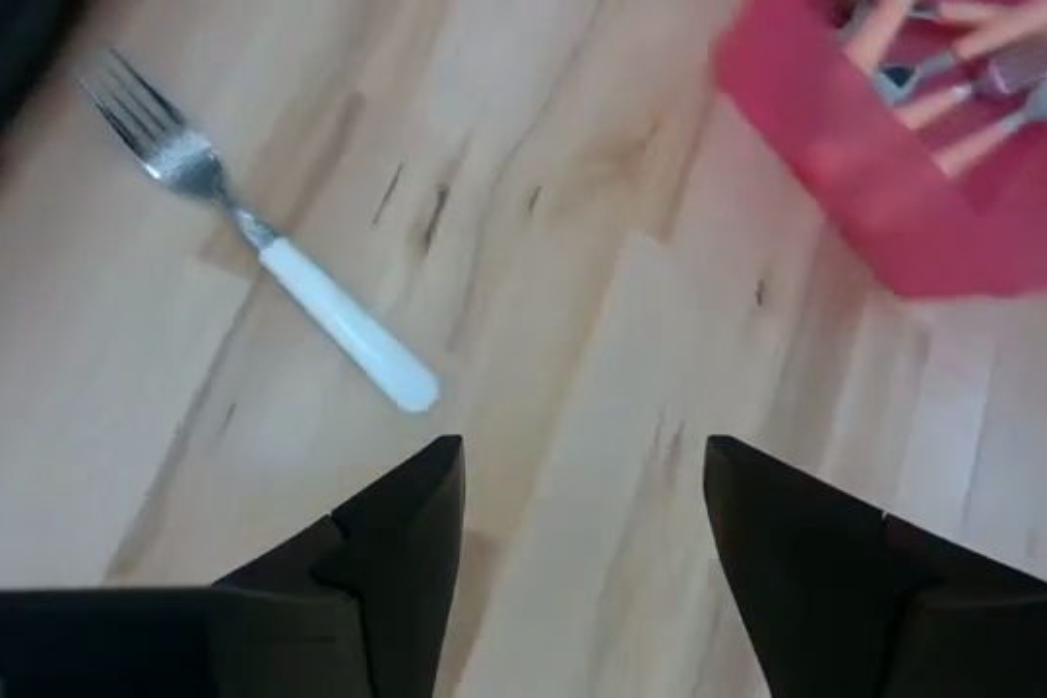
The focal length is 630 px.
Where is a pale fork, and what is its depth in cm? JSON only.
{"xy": [175, 152], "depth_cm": 22.2}
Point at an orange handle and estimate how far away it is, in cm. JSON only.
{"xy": [873, 39], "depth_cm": 31.0}
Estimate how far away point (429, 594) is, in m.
0.081
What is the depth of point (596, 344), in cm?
26.3
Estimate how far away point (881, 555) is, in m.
0.064
